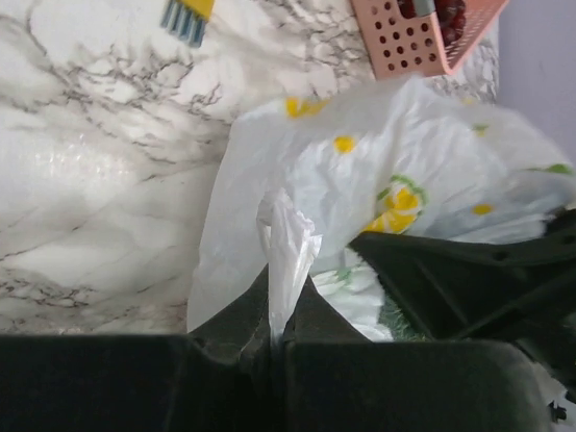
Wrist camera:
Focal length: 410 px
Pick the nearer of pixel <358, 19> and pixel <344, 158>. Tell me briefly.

Between pixel <358, 19> and pixel <344, 158>, the one more in the foreground is pixel <344, 158>.

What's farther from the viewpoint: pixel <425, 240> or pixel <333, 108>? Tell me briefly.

As for pixel <425, 240> and pixel <333, 108>, the farther away is pixel <333, 108>.

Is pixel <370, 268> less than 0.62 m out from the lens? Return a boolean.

True

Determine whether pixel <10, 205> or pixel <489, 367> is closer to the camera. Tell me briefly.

Depth-wise, of pixel <10, 205> and pixel <489, 367>, the nearer is pixel <489, 367>.

